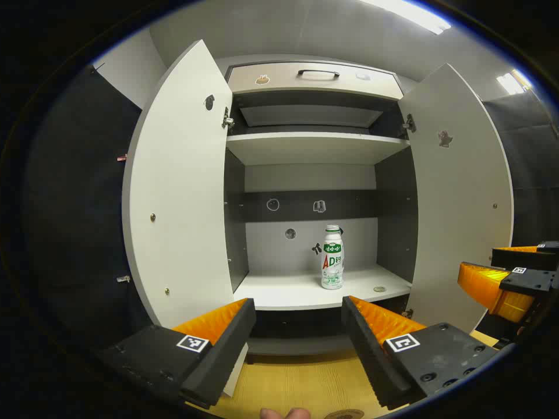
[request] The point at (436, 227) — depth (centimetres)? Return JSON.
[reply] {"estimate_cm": 31.1}
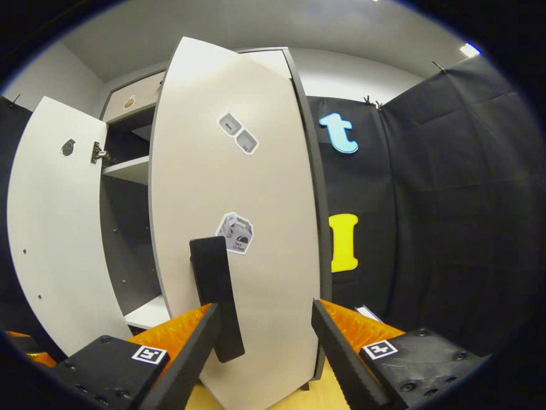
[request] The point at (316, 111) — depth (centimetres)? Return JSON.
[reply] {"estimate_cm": 100.3}
